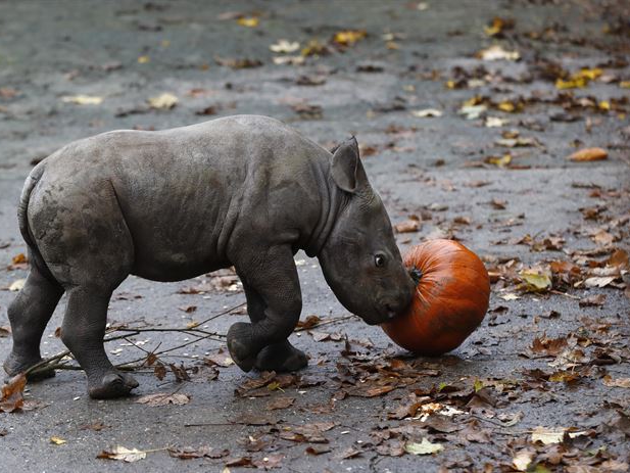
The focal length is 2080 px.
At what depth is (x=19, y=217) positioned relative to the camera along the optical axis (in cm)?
1153

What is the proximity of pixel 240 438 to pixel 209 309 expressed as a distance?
468 centimetres

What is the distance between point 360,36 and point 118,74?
16.1ft

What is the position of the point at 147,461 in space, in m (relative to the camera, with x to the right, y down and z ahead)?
(-0.79, 1.05, 9.77)

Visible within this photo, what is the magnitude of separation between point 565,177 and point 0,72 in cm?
1132

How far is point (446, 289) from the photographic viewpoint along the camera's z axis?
1180 centimetres

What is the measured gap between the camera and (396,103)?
1032 inches

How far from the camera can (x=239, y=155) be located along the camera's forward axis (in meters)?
11.4

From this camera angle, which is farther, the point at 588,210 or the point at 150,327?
the point at 588,210

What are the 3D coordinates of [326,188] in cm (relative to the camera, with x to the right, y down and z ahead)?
(6, -27, 1162)

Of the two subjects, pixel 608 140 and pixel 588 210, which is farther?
pixel 608 140

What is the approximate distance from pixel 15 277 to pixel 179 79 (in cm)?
1223

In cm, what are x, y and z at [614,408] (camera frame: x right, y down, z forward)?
(145, 83, 1012)

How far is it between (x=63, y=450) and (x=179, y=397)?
1347 mm

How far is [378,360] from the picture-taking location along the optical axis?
12.3 meters

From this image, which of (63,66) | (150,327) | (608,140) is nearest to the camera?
(150,327)

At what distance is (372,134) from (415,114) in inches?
55.1

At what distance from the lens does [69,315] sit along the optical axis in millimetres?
11197

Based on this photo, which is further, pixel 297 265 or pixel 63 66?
pixel 63 66

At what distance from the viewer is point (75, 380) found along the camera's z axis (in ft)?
40.1

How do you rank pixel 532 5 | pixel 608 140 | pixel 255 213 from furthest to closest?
pixel 532 5 → pixel 608 140 → pixel 255 213

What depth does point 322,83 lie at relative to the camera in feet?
92.0

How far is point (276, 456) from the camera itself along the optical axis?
9.64 m
